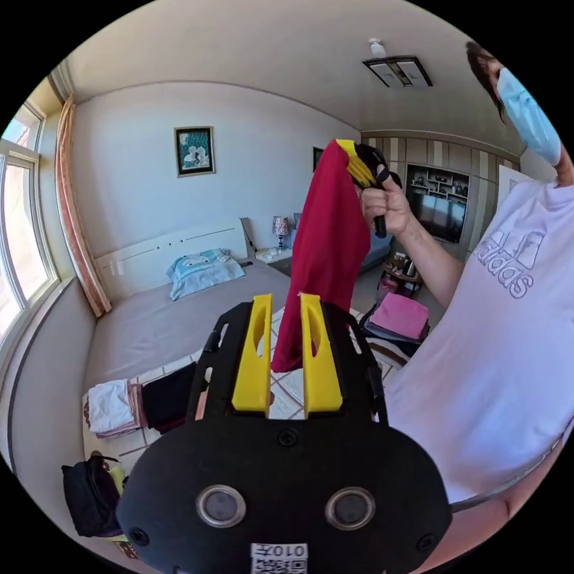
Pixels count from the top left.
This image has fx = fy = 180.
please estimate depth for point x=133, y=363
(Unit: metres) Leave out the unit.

1.130

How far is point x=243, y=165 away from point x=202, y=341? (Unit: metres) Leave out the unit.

2.881

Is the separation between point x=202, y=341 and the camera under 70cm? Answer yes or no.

No

